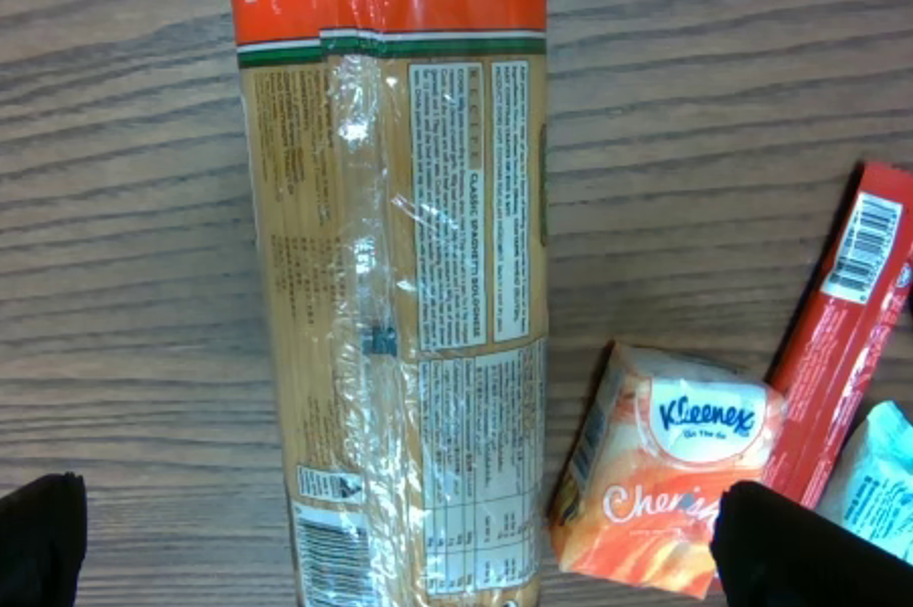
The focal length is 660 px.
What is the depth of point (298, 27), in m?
0.157
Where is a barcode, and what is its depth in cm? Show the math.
Location: (877, 213)
Endpoints: (844, 299), (884, 199)
Span in pixels = √((884 - 844)² + (299 - 199)²) = 108 px
True span ≈ 3.2 cm
Distance from the camera = focal length × true span / span in pixels = 660 × 3.2 / 108 = 19.6 cm
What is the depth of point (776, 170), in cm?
20.2
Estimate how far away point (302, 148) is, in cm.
16.7
